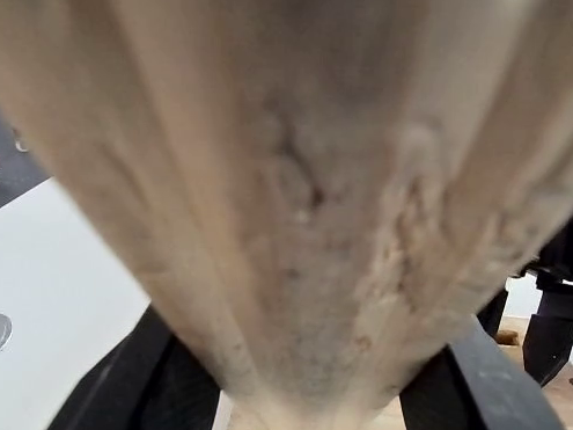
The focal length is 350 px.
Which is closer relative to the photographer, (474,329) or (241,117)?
(241,117)

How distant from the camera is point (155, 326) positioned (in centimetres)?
6.8

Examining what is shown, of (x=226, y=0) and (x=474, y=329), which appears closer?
(x=226, y=0)

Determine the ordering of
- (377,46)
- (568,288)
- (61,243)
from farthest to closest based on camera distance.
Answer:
(61,243), (568,288), (377,46)

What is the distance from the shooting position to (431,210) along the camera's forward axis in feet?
0.148

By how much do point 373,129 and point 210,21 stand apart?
0.020 metres

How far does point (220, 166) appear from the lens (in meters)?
0.044

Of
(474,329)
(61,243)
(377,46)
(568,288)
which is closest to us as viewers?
(377,46)

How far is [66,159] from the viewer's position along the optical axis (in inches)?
1.79

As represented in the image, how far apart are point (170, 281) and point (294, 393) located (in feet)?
0.117

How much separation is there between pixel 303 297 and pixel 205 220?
19 mm

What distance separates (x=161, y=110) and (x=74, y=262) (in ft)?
1.157

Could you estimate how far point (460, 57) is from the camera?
0.120 feet

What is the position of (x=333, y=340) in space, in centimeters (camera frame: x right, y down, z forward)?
(0.8, 2.2, 5.9)

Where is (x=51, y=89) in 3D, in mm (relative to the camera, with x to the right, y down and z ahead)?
(-25, -13, 42)

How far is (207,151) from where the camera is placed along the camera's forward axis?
43mm

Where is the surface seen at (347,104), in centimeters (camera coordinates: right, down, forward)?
(0.7, -1.2, 3.9)

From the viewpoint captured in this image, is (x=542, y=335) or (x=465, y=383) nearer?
(x=465, y=383)

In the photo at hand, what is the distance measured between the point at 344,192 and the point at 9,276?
1.238ft

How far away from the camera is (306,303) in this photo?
5.4 cm

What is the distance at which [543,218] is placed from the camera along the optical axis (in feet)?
0.146

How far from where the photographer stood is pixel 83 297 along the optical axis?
0.308 m
